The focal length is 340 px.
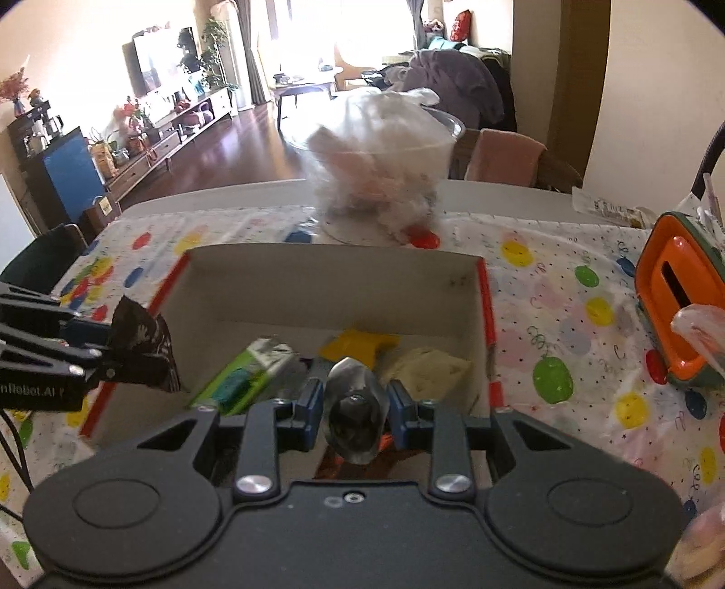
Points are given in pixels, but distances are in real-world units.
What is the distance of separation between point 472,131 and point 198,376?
0.74 metres

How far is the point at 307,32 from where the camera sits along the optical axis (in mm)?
3299

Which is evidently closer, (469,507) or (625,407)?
(469,507)

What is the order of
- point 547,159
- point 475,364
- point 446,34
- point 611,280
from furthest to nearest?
1. point 446,34
2. point 547,159
3. point 611,280
4. point 475,364

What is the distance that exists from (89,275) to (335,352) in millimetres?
521

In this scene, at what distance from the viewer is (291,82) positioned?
284.6 cm

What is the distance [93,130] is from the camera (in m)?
1.94

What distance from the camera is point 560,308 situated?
1.155ft

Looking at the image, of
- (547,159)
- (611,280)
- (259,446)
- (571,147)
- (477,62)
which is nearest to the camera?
(259,446)

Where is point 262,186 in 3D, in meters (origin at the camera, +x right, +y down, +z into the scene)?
(-0.183, -0.238, 0.610)

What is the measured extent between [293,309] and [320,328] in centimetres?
3.6

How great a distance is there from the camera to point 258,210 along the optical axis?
0.55 m

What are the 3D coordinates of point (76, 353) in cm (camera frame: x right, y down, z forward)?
(-12.9, 2.0, 11.5)

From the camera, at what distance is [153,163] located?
2458 millimetres

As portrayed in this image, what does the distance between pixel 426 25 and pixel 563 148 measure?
9.711 ft

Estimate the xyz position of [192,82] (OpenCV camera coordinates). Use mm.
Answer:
(-2041, -2823, 3146)

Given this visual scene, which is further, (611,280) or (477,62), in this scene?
(477,62)

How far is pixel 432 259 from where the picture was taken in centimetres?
27.5

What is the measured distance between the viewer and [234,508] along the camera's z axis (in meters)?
0.05

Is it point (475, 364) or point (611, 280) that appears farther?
point (611, 280)

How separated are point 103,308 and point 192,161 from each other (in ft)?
10.36

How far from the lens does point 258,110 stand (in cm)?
394.5

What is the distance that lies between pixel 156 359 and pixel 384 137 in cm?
32.0
